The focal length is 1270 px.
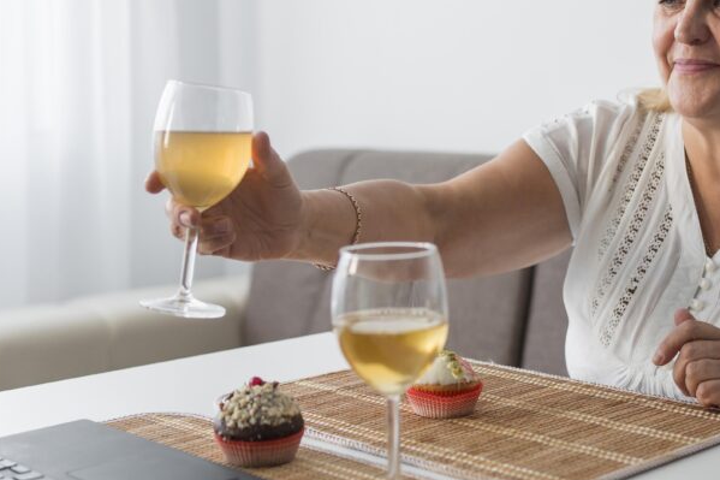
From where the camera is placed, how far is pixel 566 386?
138 cm

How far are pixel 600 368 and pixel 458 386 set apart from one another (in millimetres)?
524

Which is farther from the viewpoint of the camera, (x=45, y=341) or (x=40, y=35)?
(x=40, y=35)

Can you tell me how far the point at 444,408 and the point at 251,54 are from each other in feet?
8.41

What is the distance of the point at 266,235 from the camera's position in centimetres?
154

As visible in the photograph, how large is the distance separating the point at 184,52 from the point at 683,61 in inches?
81.7

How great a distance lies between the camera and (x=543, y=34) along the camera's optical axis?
2.84 m

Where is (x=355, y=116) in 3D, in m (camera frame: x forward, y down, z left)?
(3.37, -0.33, 0.01)

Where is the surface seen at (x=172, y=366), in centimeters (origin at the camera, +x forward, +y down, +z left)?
(154, 15, 22)

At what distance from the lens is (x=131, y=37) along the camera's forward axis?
11.2 feet

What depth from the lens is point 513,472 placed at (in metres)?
1.08

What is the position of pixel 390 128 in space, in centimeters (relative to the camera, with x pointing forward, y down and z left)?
(326, -29, -8)

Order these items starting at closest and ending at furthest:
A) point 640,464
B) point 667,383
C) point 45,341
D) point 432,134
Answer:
1. point 640,464
2. point 667,383
3. point 45,341
4. point 432,134

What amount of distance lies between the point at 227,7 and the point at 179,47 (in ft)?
0.67

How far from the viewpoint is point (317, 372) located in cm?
150

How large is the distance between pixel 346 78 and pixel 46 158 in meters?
0.80

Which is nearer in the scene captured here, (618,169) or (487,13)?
(618,169)

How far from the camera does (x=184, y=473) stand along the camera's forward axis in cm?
105

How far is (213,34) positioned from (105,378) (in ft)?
7.44

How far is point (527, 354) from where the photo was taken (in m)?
2.49

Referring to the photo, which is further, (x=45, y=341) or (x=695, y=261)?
(x=45, y=341)

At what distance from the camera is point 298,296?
2.93 m

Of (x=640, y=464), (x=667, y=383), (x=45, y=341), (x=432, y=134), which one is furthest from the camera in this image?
(x=432, y=134)
